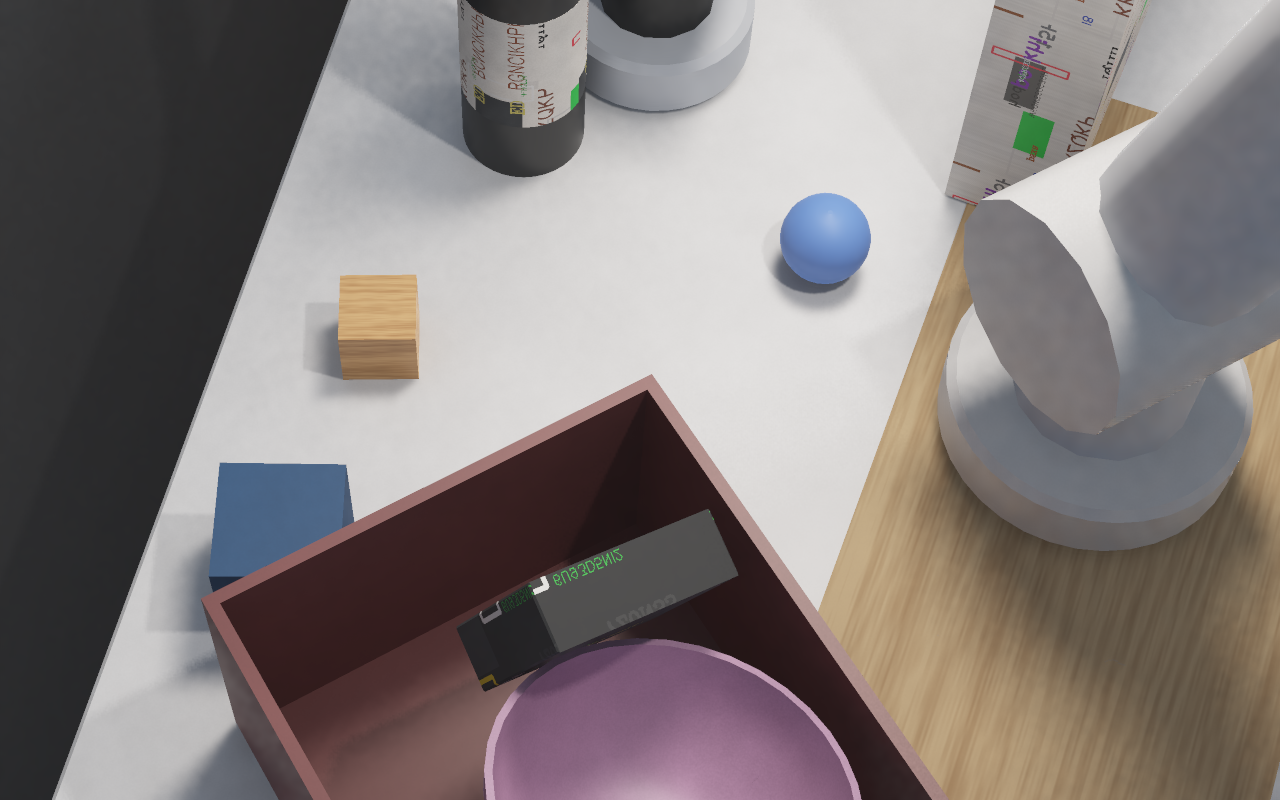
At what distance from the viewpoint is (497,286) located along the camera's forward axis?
1.103m

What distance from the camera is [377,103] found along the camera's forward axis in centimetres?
115.5

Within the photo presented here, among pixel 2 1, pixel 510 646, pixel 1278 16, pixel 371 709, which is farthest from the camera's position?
pixel 2 1

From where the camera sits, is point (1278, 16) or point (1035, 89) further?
point (1035, 89)

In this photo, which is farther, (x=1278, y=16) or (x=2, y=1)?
(x=2, y=1)

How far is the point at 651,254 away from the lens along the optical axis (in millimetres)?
1116

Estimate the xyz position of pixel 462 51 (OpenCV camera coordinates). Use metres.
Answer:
(-0.082, -0.162, 1.082)

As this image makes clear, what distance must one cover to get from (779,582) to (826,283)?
23.8 cm

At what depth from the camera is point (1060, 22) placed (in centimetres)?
100.8

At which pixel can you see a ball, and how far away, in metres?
(825, 238), 1.077 metres

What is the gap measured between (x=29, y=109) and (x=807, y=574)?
0.450 meters

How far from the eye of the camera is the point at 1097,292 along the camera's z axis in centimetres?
89.8

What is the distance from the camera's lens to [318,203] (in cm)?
112.3

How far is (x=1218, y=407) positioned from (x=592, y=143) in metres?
0.328

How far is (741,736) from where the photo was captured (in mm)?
896

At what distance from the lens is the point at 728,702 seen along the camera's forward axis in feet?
2.936

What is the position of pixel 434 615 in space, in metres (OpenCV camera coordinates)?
(-0.088, 0.092, 0.997)

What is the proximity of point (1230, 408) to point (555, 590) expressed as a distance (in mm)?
365
